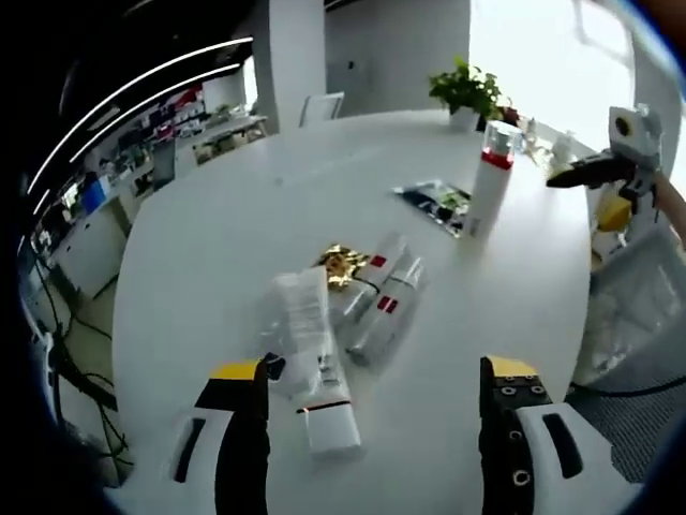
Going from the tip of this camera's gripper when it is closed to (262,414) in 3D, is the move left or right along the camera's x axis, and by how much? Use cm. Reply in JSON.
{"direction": "left", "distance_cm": 3.8}

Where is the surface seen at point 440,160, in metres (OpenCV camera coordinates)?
(0.193, -0.268, 0.522)

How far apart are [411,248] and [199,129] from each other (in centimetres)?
522.7

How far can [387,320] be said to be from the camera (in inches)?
7.32

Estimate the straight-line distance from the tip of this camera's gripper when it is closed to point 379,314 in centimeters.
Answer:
6.6

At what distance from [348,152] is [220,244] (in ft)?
1.362

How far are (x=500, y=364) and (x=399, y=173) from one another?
438 millimetres

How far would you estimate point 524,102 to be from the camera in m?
1.287

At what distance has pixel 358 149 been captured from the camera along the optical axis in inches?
22.93

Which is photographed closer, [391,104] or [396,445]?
[396,445]

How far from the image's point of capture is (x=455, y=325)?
20.8cm

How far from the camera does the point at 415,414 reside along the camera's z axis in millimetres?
151

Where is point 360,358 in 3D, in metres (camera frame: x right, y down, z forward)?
(-0.004, 0.078, 0.176)

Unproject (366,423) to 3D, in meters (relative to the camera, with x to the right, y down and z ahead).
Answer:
(0.001, 0.125, 0.148)

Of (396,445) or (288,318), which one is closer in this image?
(396,445)

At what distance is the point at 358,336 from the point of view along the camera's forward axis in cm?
17.9

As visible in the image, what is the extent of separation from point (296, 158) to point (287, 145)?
188 mm

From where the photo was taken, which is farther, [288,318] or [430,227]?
[430,227]

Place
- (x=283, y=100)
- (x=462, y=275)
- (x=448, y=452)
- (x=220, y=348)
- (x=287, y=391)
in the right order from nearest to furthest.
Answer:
1. (x=448, y=452)
2. (x=287, y=391)
3. (x=220, y=348)
4. (x=462, y=275)
5. (x=283, y=100)

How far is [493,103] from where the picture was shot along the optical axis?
692mm

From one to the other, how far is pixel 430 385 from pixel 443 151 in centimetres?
61.8

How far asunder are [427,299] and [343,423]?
14.9 cm

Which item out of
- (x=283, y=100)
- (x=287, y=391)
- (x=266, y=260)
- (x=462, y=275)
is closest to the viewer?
(x=287, y=391)

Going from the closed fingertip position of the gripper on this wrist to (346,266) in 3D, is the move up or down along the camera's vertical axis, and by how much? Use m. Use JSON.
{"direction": "up", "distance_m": 0.048}

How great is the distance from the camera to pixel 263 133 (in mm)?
2063

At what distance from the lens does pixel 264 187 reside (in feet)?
1.454

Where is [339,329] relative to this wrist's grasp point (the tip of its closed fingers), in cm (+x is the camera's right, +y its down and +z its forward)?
(-2.0, 0.6, 6.6)
